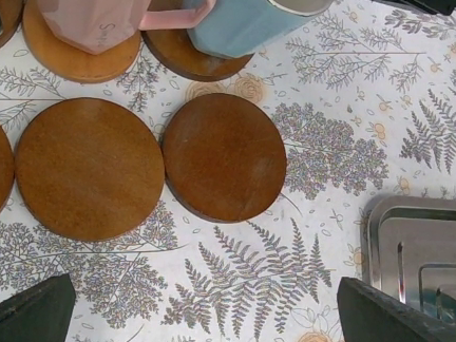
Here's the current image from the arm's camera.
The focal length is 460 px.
For the light blue cup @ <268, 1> to get to the pink mug, it must be dragged across the image to the left.
The gripper lines up with the tray @ <452, 247> by moving to the right.
Pushing the tray @ <452, 247> to the pink mug moves it, in depth from the camera, closer
The vertical direction in the picture that takes the tray @ <452, 247> to the pink mug is up.
The answer for where the tray @ <452, 247> is vertically in the image relative to the light blue cup is down.
the depth move for the tray @ <452, 247> to reach the light blue cup, relative to the camera, is closer
